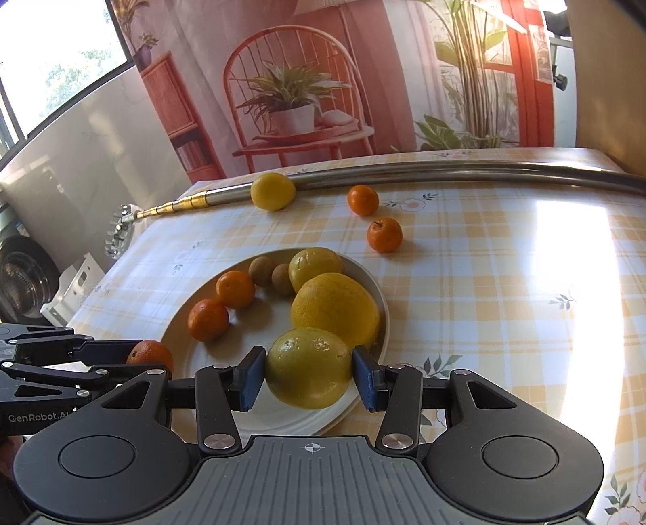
Estimate depth: the surface at [528, 225]. [metres]
=> About 0.252 m
Between the surface at [225, 256] and the surface at [254, 146], how much farther out is the latter, in metres?
=> About 0.509 m
Estimate how far the surface at [405, 401] lies from the surface at [254, 146] in the physical scene. [metres]
=> About 0.958 m
Please tell me the depth of the surface at [405, 401] as seen from the camera. [metres]
=> About 0.074 m
What distance separates the surface at [338, 432] from the camera, in metres?
=> About 0.173 m
The surface at [123, 212] — depth, in metres?
=> About 0.664 m
